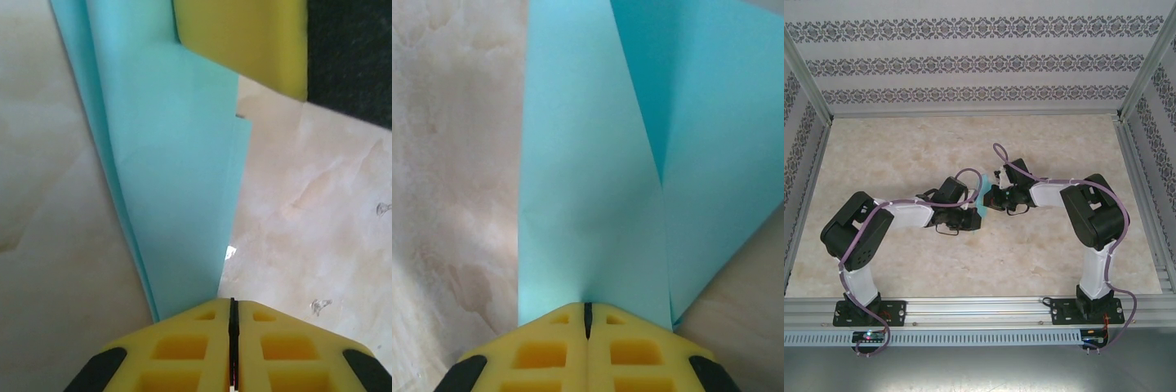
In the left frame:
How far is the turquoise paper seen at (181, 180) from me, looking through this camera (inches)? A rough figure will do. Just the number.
3
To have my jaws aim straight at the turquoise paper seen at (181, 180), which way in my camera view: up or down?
up
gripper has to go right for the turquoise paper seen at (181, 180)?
no
